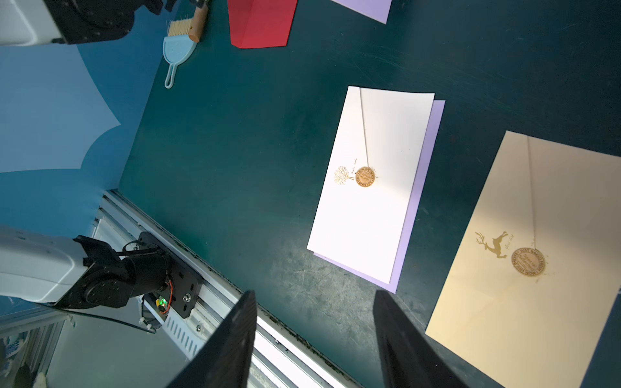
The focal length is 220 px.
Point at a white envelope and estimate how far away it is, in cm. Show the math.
Position in the image: (372, 208)
Edges: (327, 168), (411, 189)
Size in the image = √((411 − 327)² + (189 − 168)²) = 87 px
True size ≈ 11.2 cm
Distance from the camera = focal length × true size ÷ size in the image = 220 × 11.2 ÷ 87 = 28.3 cm
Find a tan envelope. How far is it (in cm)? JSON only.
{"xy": [523, 302], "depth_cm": 21.0}
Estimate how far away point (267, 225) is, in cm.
34.4
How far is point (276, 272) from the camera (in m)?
0.33
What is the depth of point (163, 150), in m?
0.49
